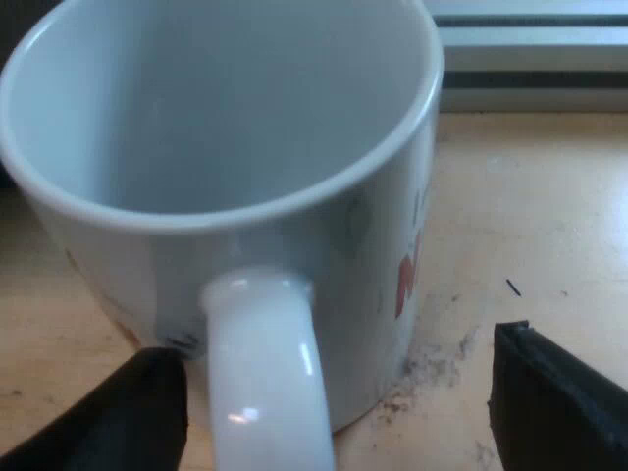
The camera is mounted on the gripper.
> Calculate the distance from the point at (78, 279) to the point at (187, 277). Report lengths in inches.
The estimated distance from the point at (187, 277) to the point at (78, 279) is 4.9in.
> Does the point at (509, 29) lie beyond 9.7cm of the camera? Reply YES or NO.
YES
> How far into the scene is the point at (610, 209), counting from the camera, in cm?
The range from the camera to the point at (610, 209) is 20.9cm.
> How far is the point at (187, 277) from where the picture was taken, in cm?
From where the picture was taken, the point at (187, 277) is about 9.2cm away.
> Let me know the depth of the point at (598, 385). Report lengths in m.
The camera sees the point at (598, 385) at a depth of 0.084m.
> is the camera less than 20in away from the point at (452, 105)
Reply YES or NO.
YES
